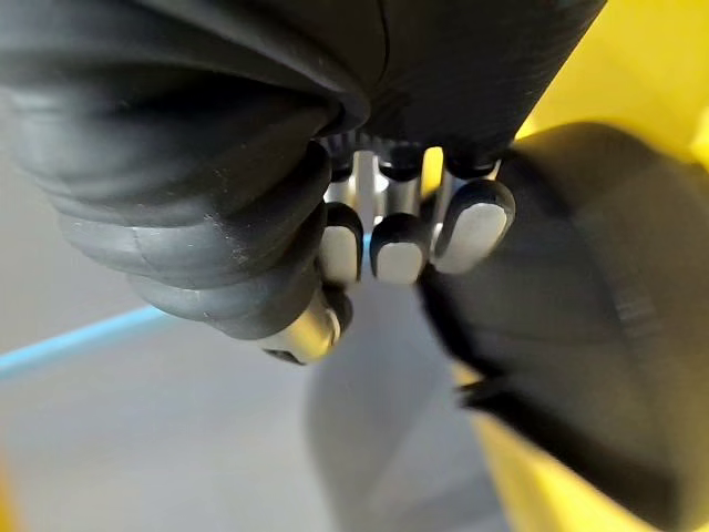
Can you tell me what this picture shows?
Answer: It is a close-up of a robotic gripper with a black ribbed cover and metal fingers with grey pads, in front of a grey surface with a light blue strip and something bright yellow.
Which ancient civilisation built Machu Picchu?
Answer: The Inca
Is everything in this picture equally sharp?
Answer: No, the parts near the middle are fairly clear, while the dark shape on the right and the background are blurry.
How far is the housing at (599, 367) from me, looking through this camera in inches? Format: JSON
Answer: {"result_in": 5.5}
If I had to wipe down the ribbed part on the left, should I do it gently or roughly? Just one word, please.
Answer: Gently
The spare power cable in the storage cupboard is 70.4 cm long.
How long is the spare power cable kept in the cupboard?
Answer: 70.4 cm
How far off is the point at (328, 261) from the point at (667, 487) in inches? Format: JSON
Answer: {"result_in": 5.9}
